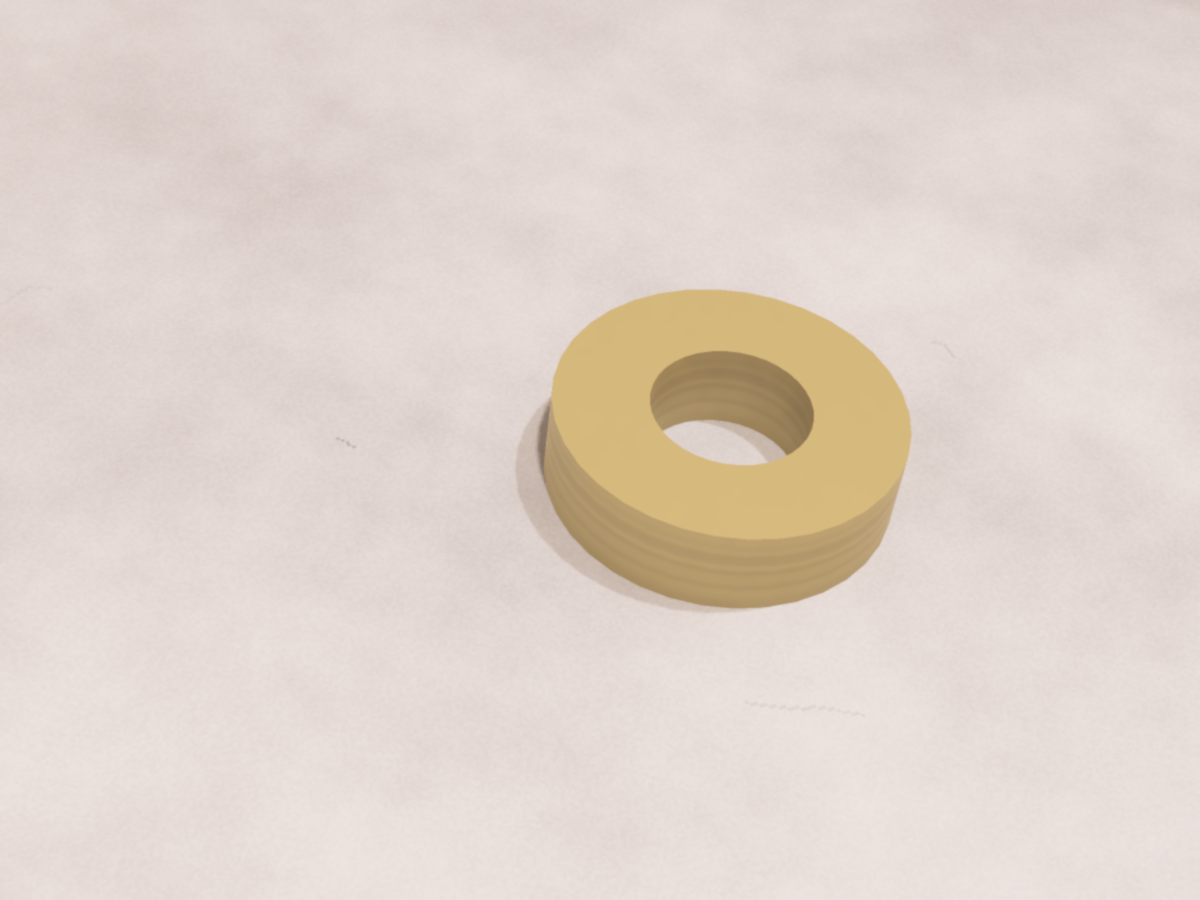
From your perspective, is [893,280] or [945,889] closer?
[945,889]

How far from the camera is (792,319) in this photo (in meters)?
0.407

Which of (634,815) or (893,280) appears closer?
(634,815)

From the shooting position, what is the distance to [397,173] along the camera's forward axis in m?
0.460

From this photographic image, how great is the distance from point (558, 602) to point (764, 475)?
0.045 m

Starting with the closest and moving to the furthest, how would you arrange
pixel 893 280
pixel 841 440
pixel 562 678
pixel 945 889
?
pixel 945 889 < pixel 562 678 < pixel 841 440 < pixel 893 280

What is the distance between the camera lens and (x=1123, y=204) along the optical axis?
0.479m

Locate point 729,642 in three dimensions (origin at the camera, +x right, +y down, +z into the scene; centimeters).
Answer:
(2.4, 3.5, 36.9)

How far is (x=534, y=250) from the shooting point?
1.460 feet

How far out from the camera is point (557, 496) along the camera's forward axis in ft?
1.265

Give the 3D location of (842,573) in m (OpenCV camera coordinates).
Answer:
(0.046, 0.023, 0.380)

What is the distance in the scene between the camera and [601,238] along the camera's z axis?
451 millimetres

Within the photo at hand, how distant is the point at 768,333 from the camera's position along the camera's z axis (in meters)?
0.403

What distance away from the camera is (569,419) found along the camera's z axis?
0.380m

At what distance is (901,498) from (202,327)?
0.148 meters

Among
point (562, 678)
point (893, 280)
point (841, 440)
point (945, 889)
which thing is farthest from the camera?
point (893, 280)

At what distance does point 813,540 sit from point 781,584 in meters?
0.012

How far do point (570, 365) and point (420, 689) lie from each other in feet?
0.242

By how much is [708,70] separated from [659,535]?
17.7cm

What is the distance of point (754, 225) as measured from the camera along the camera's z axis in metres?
0.459

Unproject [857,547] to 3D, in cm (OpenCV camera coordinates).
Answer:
(4.9, 1.8, 37.8)

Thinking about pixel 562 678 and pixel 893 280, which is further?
pixel 893 280

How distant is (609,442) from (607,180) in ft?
0.356
